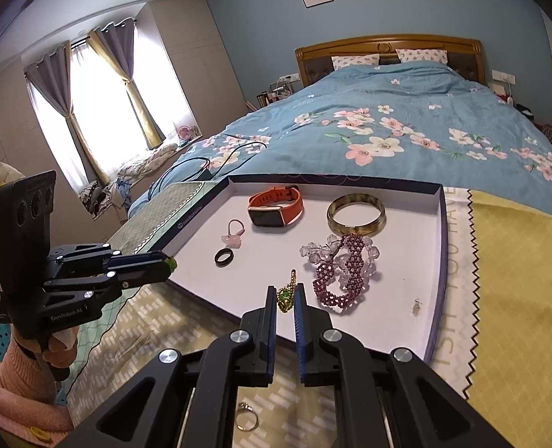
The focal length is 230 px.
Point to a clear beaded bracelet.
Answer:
[319,249]

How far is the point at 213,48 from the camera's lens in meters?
2.110

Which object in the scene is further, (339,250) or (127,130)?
(127,130)

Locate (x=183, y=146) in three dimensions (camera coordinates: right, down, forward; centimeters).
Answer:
(-99.5, -84.3, 222.6)

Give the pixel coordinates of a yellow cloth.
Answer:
(524, 295)

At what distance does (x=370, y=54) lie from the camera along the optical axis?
143.2cm

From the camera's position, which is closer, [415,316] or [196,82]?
[415,316]

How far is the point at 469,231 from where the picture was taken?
0.535 ft

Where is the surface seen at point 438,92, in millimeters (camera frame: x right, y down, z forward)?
(984, -833, 967)

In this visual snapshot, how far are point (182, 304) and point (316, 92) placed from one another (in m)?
1.548

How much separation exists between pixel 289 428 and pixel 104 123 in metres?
2.670

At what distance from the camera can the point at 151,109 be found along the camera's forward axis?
6.784ft

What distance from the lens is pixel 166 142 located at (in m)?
2.266

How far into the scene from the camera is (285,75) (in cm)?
218.5

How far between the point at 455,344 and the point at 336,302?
3.83 inches

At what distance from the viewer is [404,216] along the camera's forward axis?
20.9 cm

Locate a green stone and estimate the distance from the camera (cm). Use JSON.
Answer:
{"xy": [287, 295], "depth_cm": 13.1}

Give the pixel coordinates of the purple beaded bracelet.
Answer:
(342, 273)

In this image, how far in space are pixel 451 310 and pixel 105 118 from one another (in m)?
2.730

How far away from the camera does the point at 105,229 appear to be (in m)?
1.656

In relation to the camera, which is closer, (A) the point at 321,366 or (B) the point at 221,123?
(A) the point at 321,366
